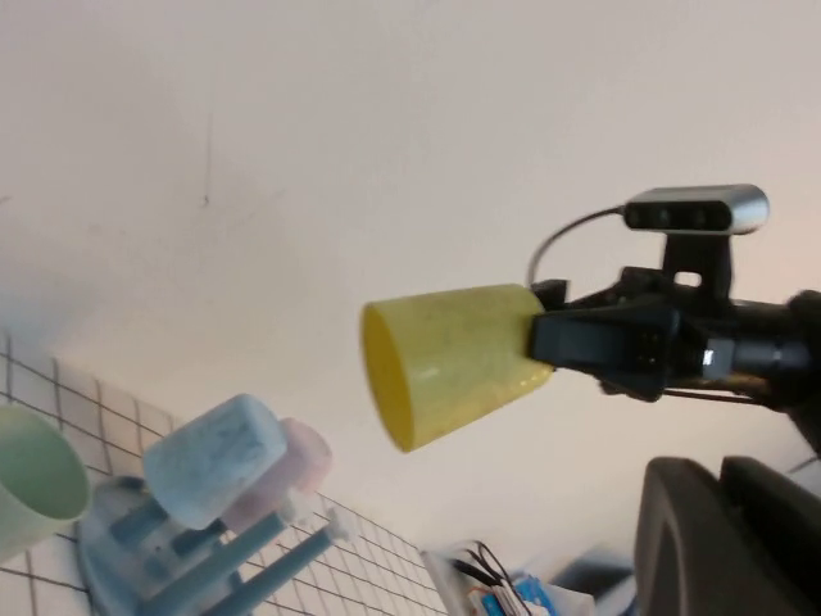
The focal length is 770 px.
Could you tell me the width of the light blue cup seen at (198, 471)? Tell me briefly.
Somewhere near 6.7 centimeters.
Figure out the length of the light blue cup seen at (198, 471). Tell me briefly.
Best guess, 10.4 centimeters.
